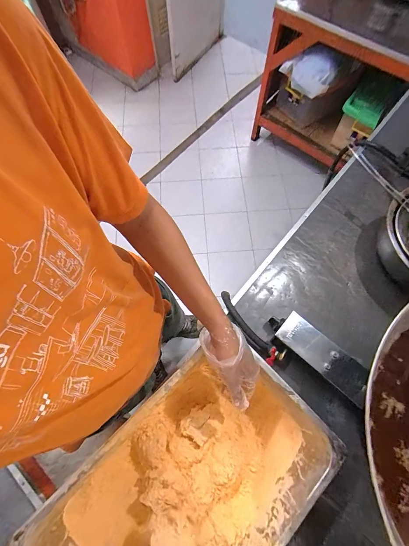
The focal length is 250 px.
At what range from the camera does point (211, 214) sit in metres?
1.798

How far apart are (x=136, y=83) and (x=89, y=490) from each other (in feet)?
8.266

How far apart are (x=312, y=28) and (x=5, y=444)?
72.62 inches

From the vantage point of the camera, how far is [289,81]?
148.4cm

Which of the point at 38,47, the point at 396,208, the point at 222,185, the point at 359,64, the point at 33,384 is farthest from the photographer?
the point at 222,185

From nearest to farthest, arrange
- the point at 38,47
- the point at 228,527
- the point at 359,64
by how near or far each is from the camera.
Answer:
the point at 38,47
the point at 228,527
the point at 359,64

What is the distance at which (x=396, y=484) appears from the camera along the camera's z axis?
1.251ft

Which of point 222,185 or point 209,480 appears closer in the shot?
point 209,480

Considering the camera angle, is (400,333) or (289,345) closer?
(400,333)

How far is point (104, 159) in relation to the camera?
29.6 cm

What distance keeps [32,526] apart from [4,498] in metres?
0.205

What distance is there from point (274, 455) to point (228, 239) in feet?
4.405

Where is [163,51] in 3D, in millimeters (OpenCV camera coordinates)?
(-311, -1666, 1914)

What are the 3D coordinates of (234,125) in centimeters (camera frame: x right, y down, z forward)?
(24.3, -121.7, 209.9)

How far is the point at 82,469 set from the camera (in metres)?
0.453

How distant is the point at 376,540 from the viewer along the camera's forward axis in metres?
0.509

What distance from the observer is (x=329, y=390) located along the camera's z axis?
0.607m

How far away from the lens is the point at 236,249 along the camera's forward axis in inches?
68.38

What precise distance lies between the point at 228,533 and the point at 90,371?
1.533 ft

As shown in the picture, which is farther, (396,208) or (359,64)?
(359,64)

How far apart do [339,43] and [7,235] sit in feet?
5.588

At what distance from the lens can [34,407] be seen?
0.254m

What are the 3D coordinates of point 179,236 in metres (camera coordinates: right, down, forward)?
(-0.043, -0.063, 0.439)
